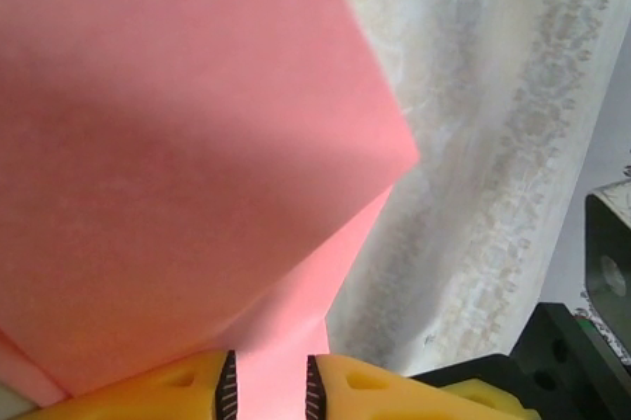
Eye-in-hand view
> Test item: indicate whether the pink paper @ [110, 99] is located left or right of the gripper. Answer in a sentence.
The side of the gripper that the pink paper @ [110, 99] is on is the left.
